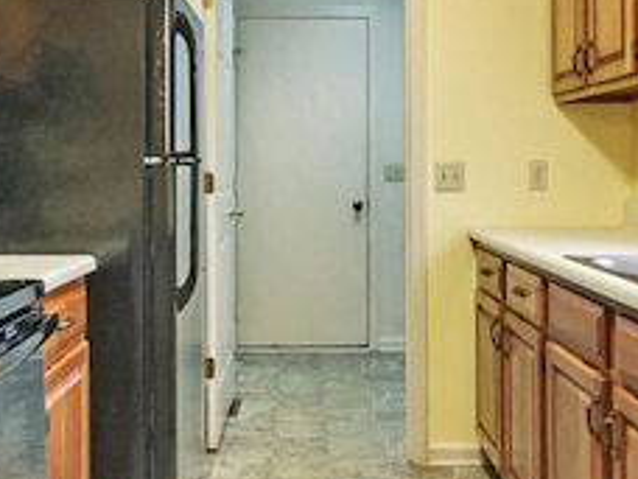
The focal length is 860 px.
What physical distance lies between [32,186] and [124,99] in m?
0.33

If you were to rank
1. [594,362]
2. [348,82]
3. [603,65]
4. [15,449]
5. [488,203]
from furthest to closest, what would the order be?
[348,82], [488,203], [603,65], [594,362], [15,449]

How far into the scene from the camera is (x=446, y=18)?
3069 mm

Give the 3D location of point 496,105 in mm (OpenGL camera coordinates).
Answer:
(646, 494, -3097)

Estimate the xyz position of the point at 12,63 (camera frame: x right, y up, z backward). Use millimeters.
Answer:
(-797, 462, -2197)

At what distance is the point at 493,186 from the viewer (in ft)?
10.2

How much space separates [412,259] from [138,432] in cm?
127

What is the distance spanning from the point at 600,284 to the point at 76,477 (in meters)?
1.32

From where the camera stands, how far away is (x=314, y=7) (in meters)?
4.81

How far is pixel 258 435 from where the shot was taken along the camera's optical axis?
138 inches

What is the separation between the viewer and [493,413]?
2866mm

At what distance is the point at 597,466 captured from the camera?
73.7 inches

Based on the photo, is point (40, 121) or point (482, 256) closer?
point (40, 121)

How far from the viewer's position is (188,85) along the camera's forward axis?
252 centimetres

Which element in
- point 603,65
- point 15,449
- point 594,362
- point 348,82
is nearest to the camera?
point 15,449

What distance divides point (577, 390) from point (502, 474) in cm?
90

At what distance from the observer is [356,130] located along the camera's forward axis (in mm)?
4898

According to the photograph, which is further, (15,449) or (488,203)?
(488,203)

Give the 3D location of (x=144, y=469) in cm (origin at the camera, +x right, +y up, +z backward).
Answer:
(-46, -59, -229)

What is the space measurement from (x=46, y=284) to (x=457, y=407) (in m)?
1.81

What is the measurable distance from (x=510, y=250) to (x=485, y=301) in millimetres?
496

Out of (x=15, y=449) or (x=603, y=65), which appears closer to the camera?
(x=15, y=449)

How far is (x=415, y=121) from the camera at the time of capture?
10.2ft
